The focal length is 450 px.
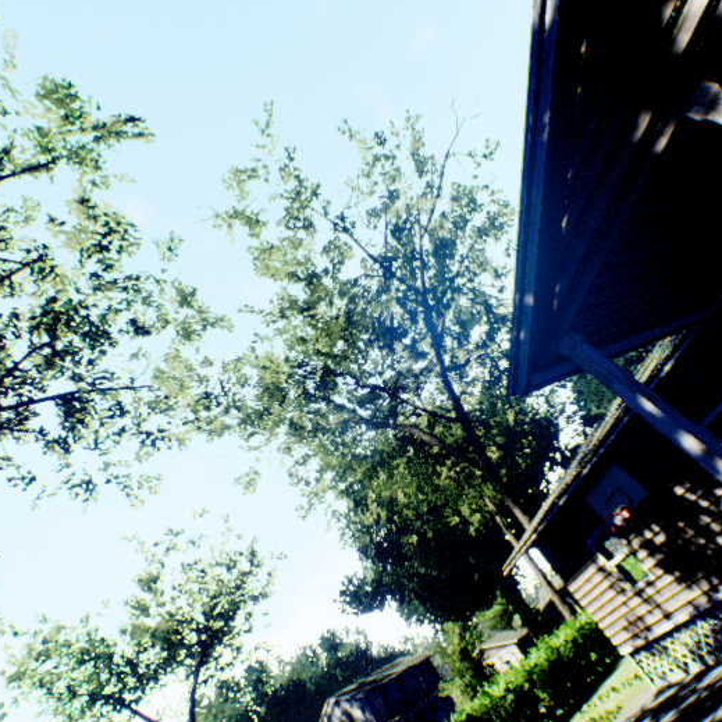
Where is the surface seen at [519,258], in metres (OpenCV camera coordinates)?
(1.68, -1.07, 4.66)

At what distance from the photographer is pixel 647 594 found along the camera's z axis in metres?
10.6

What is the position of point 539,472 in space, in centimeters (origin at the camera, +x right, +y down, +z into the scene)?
(2253, 1406, 5424)

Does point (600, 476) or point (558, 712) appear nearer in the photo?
point (600, 476)

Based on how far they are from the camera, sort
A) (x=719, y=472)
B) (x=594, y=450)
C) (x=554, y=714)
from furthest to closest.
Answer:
(x=554, y=714), (x=594, y=450), (x=719, y=472)

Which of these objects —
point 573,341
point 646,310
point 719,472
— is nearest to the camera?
point 719,472

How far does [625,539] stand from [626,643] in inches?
133

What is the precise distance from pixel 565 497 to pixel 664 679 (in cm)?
568

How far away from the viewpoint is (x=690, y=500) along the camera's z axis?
9114mm

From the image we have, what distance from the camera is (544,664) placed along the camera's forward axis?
18.2 m

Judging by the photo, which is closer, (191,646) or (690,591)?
(690,591)

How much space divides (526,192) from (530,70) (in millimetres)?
1012

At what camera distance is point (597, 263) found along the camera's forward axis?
14.9 feet

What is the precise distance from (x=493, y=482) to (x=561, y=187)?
16599mm

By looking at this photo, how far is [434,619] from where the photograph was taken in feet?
151

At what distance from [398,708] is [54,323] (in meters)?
49.0

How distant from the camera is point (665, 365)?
7772 millimetres

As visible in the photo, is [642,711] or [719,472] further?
[642,711]

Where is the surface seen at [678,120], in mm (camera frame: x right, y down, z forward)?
(2617, -1971, 3639)

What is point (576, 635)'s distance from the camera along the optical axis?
20.5 metres

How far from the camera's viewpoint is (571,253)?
479 centimetres

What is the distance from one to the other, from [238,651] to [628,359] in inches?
2108

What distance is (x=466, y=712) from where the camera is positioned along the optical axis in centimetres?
1512
